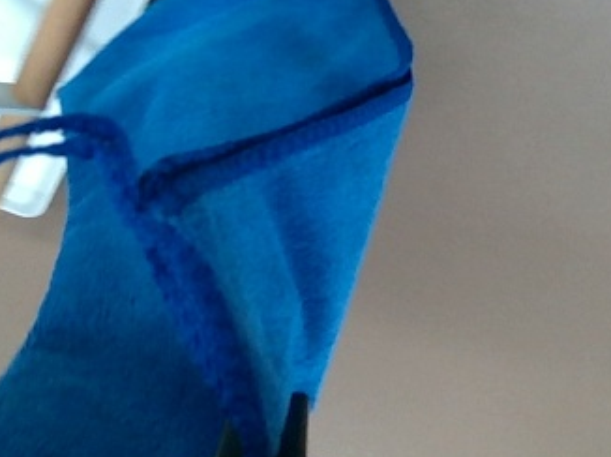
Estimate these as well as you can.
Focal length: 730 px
| camera depth of the spot at pixel 105,225 | 19.9 cm |
| the spot at pixel 400,399 depth from viewpoint | 54.4 cm |
| range to the spot at pixel 589,227 | 47.0 cm |
| depth excess of the spot at pixel 40,62 over the spot at pixel 357,250 | 3.3 cm |
| the spot at pixel 550,17 z-depth | 37.9 cm |
